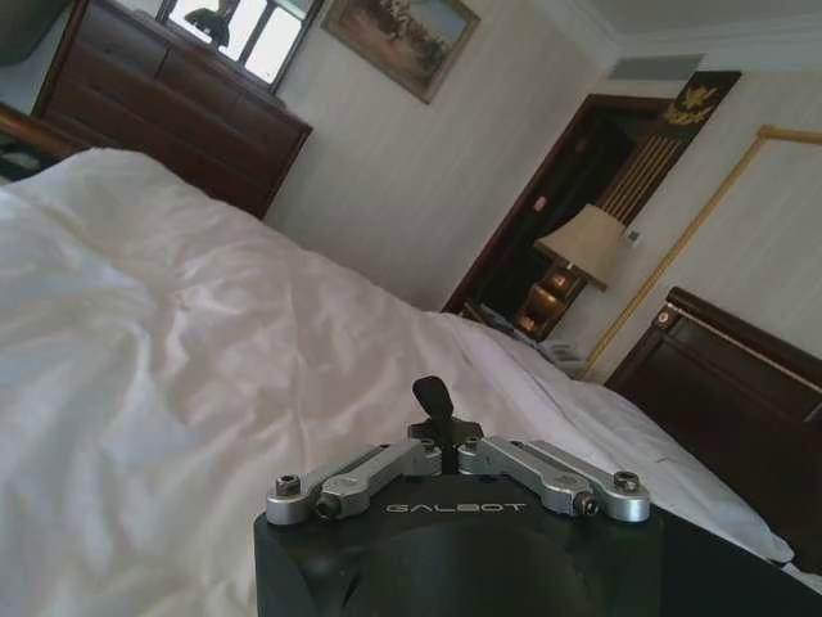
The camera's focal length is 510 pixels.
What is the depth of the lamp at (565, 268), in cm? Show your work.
True size ≈ 60.0 cm
Edges: (525, 301), (622, 224)
Apparent size = √((622 - 525)² + (301 - 224)²) = 124 px
Depth = focal length × true size / apparent size = 510 × 60.0 / 124 = 246.8 cm
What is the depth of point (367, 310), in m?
1.26
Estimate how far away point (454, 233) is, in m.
3.71
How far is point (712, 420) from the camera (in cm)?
189.9
